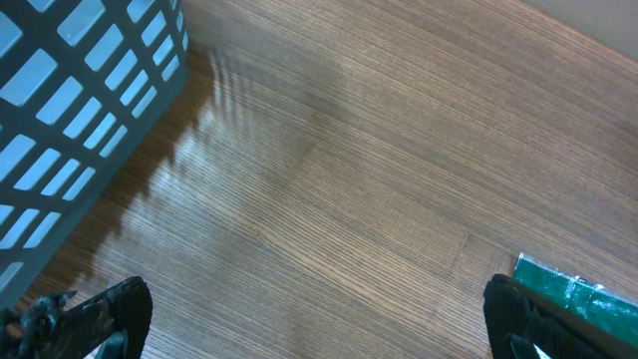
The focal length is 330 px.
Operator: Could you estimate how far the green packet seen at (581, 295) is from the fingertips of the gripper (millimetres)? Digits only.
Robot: 317
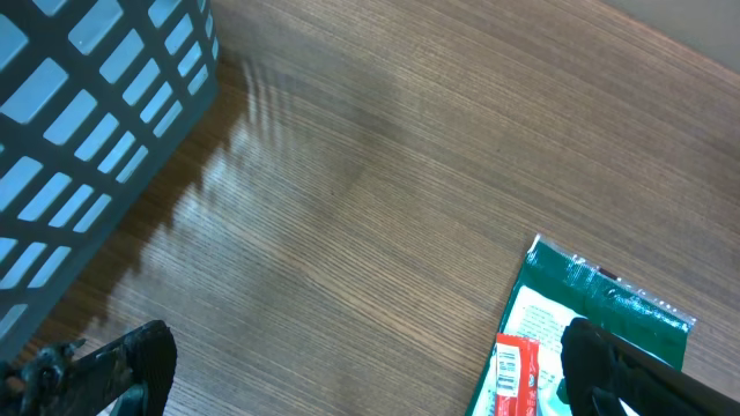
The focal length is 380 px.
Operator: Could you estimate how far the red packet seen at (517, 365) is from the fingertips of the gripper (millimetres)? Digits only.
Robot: 224
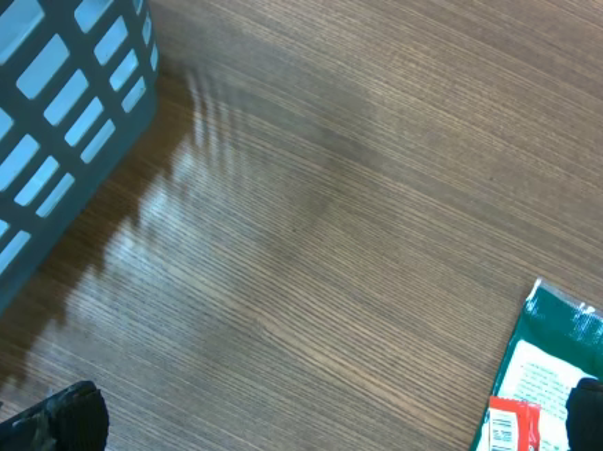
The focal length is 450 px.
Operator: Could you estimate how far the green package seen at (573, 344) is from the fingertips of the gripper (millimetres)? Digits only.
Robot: 253
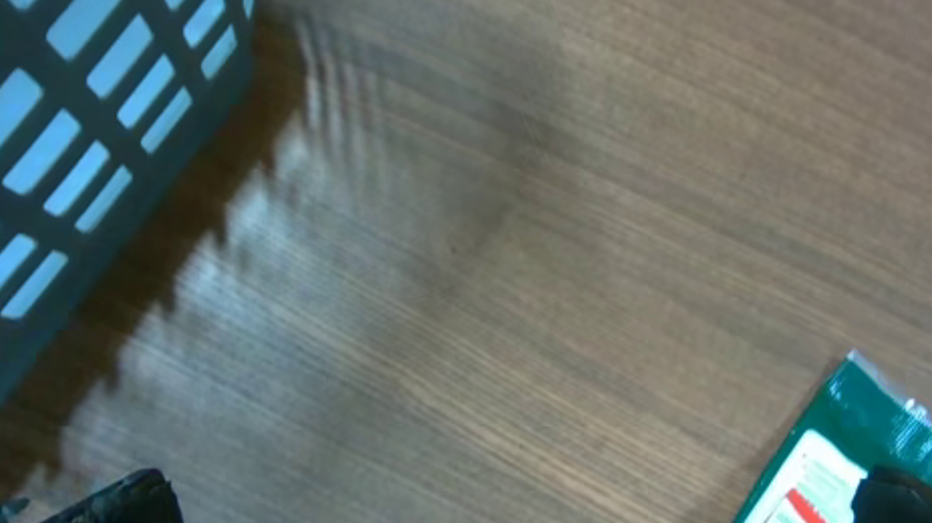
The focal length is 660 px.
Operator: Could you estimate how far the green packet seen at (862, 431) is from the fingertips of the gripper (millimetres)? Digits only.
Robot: 252
